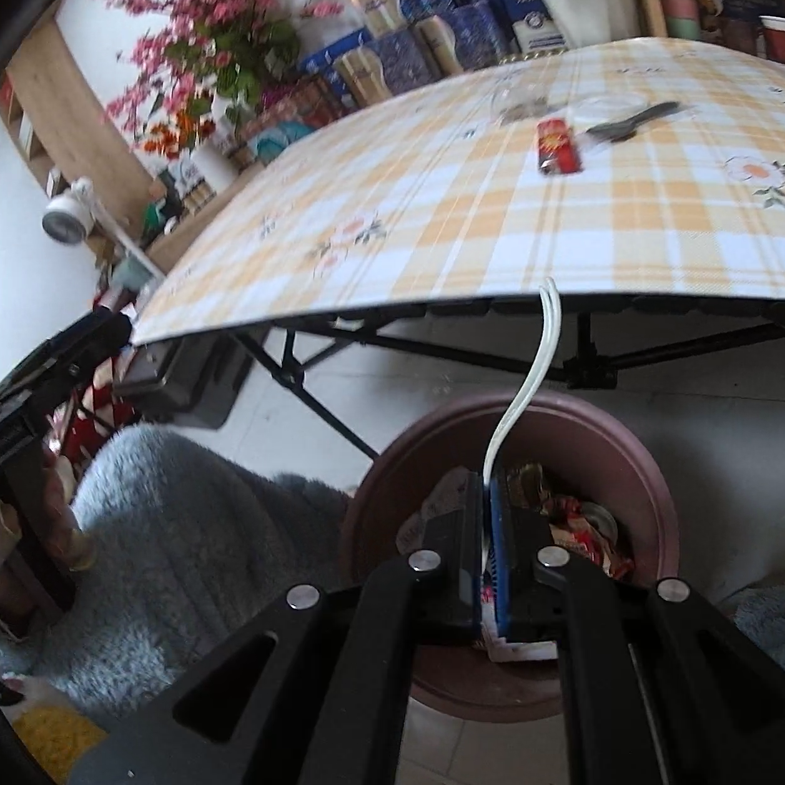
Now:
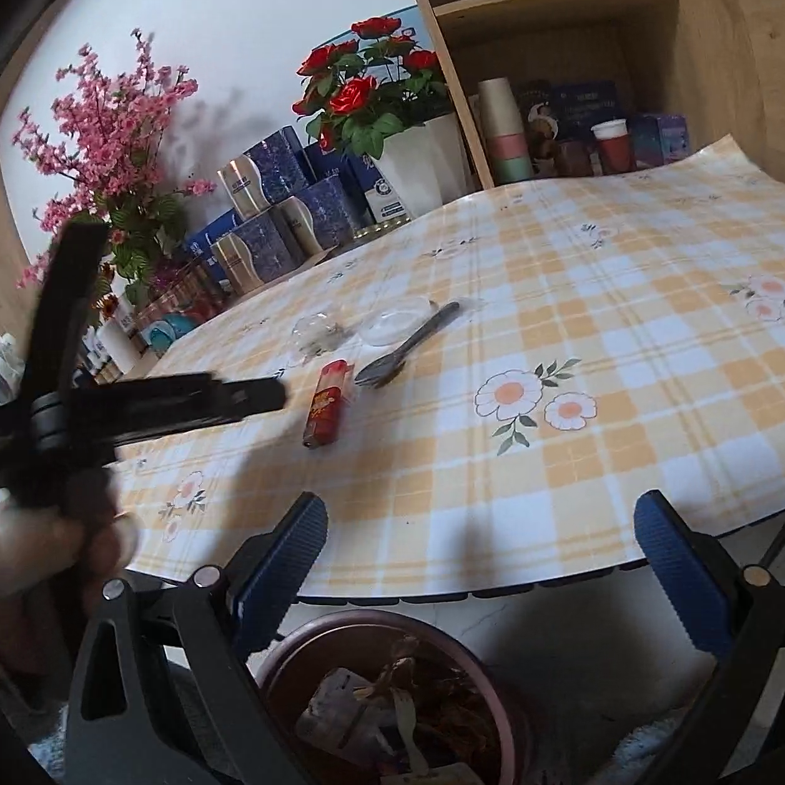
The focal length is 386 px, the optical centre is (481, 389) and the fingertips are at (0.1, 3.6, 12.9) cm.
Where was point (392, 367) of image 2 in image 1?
[628, 130]
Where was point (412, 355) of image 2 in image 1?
[643, 127]
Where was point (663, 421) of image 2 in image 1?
out of view
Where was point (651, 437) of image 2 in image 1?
out of view
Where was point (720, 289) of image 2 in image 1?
out of view
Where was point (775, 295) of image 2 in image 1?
out of view
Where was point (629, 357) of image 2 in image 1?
out of view
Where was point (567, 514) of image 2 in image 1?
out of view
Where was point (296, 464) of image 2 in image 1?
[531, 187]
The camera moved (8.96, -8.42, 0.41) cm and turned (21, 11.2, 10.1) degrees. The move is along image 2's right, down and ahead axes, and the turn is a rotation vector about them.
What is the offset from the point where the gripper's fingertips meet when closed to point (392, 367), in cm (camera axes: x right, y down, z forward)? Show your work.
Match in image 1: (628, 130)
Lens distortion: too large to triangulate
Estimated depth ≈ 26.5 cm
Right of the camera ≈ -6.3 cm
Down from the camera ≈ -1.5 cm
From the fingertips = (right, down, depth) − fingertips = (-6.3, -1.5, 26.5) − (0.1, 3.6, 12.9) = (-6.4, -5.1, 13.6) cm
Between the fingers? no
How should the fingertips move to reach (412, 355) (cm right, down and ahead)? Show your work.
Match in image 1: (643, 127)
Lens distortion: too large to triangulate
Estimated depth ≈ 27.7 cm
Right of the camera = (x − centre x) × depth ÷ focal length = (412 − 481) × 27.7 ÷ 386 = -5.0 cm
Down from the camera = (y − centre y) × depth ÷ focal length = (355 − 389) × 27.7 ÷ 386 = -2.4 cm
From the fingertips = (right, down, depth) − fingertips = (-5.0, -2.4, 27.7) − (0.1, 3.6, 12.9) = (-5.1, -6.0, 14.8) cm
Between the fingers? no
